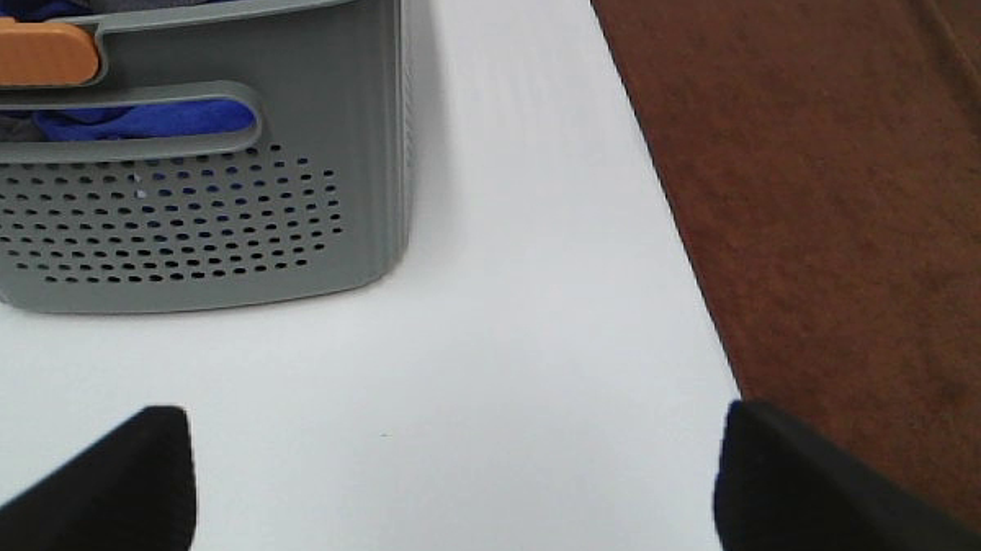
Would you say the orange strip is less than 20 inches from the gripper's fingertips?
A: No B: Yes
B: Yes
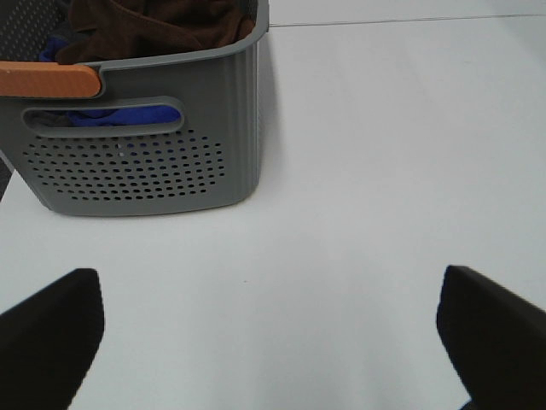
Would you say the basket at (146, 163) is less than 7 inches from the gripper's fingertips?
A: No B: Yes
A: No
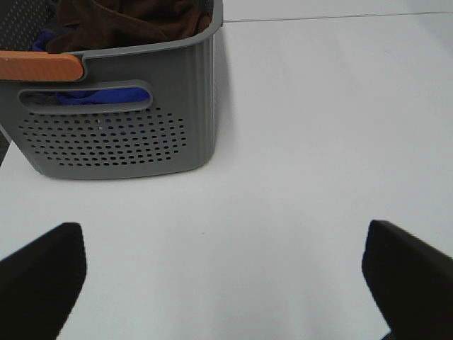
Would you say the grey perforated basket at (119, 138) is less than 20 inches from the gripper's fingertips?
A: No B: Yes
B: Yes
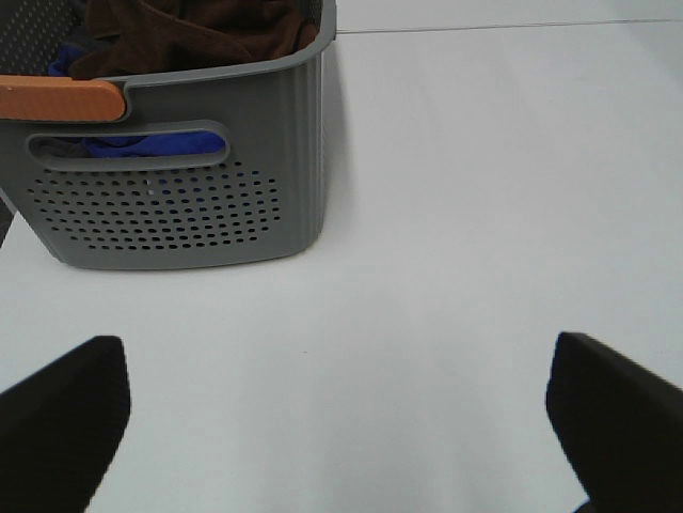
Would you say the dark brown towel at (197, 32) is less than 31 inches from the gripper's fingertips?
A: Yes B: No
A: Yes
